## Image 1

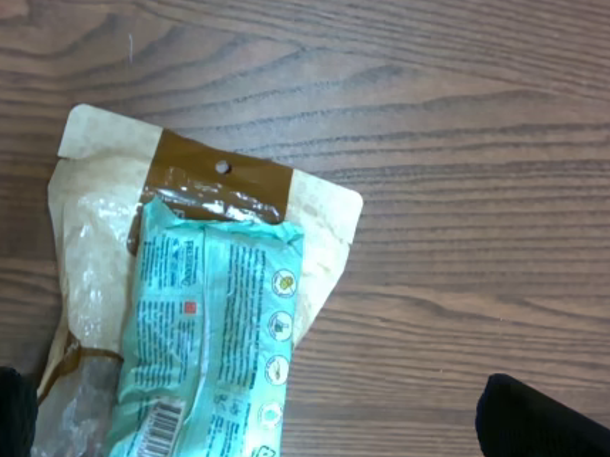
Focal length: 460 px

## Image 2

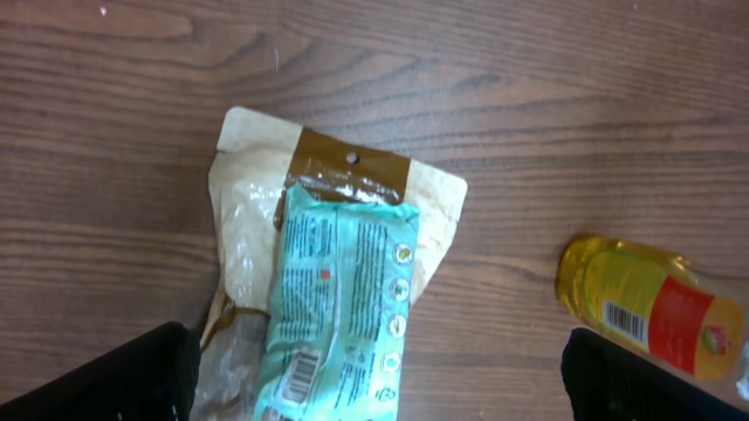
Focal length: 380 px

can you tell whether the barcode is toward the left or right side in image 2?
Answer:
right
